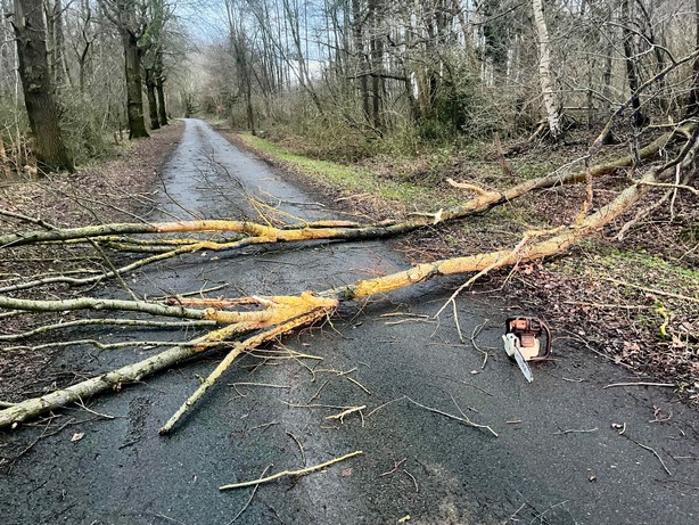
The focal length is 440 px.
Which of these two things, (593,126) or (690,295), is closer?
(690,295)

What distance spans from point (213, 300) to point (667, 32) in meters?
10.7

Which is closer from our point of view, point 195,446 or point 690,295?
point 195,446

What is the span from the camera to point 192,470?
241 centimetres

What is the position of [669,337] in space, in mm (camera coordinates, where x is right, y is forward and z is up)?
(2533, 3471, -594)

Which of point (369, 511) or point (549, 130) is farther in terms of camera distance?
point (549, 130)

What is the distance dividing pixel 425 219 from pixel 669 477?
183 inches

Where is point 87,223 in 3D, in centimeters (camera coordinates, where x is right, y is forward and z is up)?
(-406, 674, 60)

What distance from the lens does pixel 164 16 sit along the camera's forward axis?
80.0 ft

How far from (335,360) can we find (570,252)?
11.5 feet

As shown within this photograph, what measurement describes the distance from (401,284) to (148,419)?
8.50 ft

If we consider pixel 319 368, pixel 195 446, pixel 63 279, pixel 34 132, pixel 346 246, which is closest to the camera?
pixel 195 446

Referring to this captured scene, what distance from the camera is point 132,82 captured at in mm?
21054

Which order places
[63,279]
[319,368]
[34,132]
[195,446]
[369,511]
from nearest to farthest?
[369,511], [195,446], [319,368], [63,279], [34,132]

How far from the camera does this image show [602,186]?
761 cm

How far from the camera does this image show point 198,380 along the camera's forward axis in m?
3.18

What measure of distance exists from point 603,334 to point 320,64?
74.8ft

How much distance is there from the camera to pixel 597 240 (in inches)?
222

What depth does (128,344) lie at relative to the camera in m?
3.19

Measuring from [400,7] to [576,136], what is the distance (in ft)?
19.7

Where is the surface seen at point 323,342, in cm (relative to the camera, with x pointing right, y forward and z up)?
(-22, 373, -68)

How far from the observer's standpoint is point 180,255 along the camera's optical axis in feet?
18.7

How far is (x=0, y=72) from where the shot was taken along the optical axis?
48.5 feet
